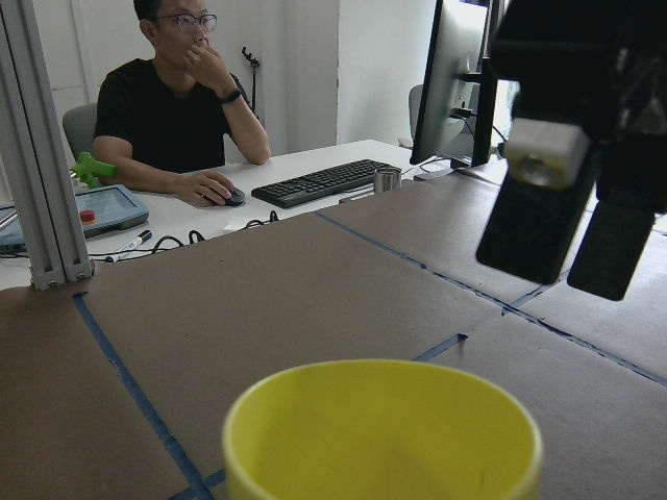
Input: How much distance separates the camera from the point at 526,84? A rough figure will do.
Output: About 141 millimetres
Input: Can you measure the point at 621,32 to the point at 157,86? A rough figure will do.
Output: About 1393 millimetres
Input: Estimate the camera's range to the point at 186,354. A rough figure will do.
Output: About 492 millimetres
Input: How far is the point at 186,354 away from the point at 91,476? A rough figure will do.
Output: About 150 millimetres
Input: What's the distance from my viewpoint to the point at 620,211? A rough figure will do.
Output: About 209 millimetres
